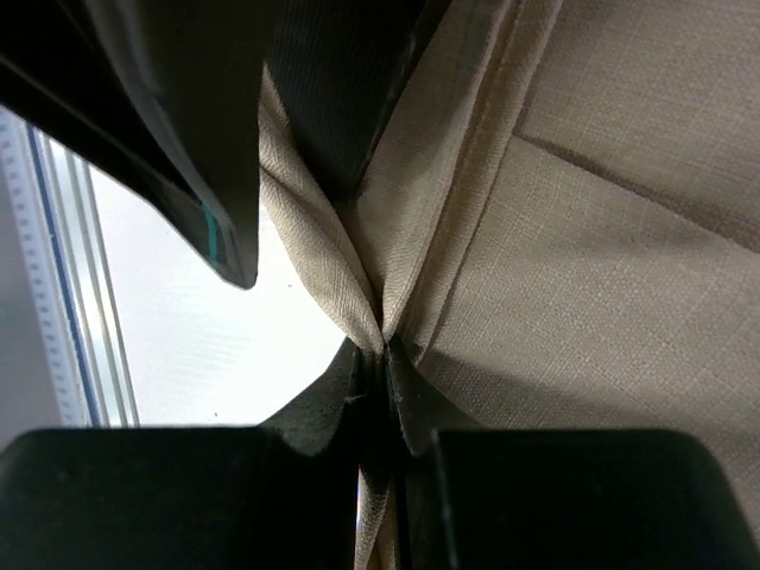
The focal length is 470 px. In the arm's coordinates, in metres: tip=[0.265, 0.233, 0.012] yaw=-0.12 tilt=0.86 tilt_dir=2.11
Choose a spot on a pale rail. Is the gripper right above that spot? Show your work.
Pale rail: pixel (65, 261)
Spot straight below the gripper: (386, 343)
Error right in the picture ≈ -0.269 m
Error up in the picture ≈ 0.002 m
Picture right, in the arm's axes = (cos(yaw), sin(yaw)) = (cos(-0.12), sin(-0.12)) = (0.993, -0.120)
Picture up, in the arm's axes = (-sin(yaw), cos(yaw)) = (0.120, 0.993)
Move = error right × picture right + error up × picture up = -0.269 × (0.993, -0.120) + 0.002 × (0.120, 0.993) = (-0.267, 0.034) m
Target = tip + move = (0.265, 0.233) + (-0.267, 0.034) = (-0.002, 0.267) m
Distance to move = √((-0.267)² + 0.034²) = 0.269 m
Lined up (within 0.02 m)? 0.269 ≥ 0.02, so no
